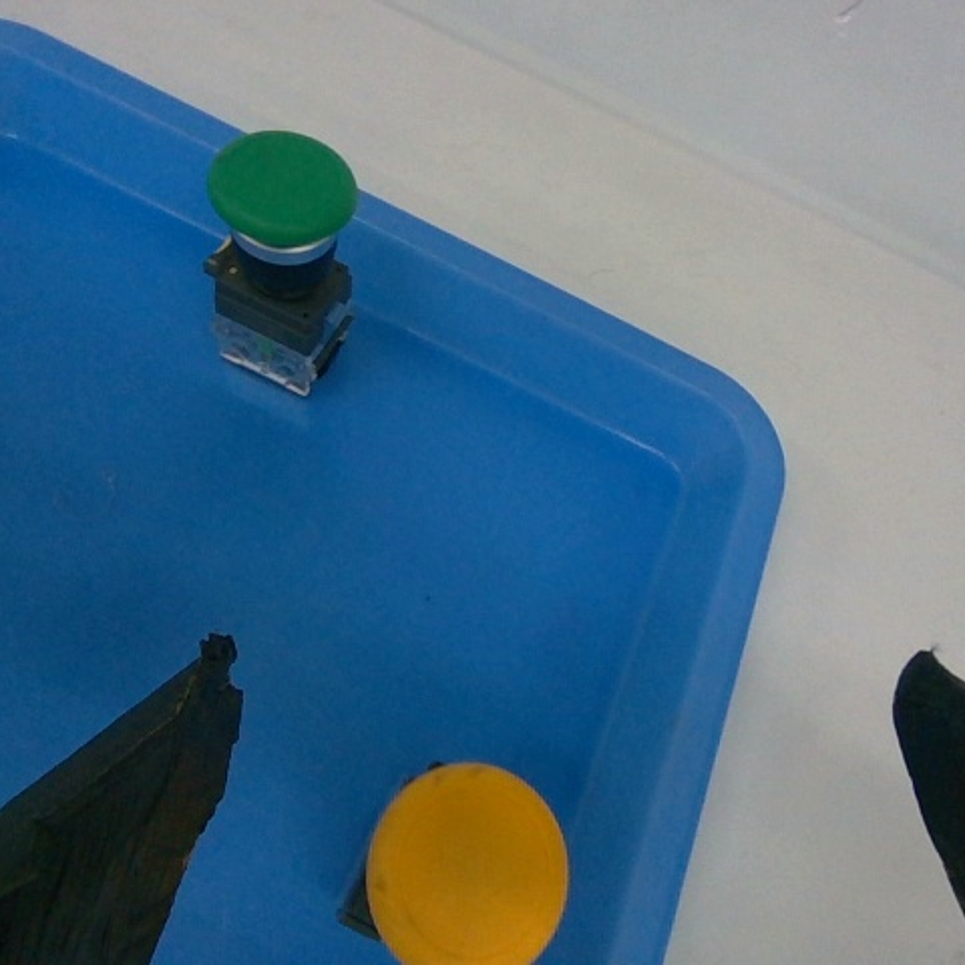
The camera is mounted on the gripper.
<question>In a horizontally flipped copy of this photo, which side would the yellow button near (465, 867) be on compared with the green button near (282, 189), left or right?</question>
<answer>Left.</answer>
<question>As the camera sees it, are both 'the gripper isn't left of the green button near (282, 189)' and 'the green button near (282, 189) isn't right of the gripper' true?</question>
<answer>Yes.</answer>
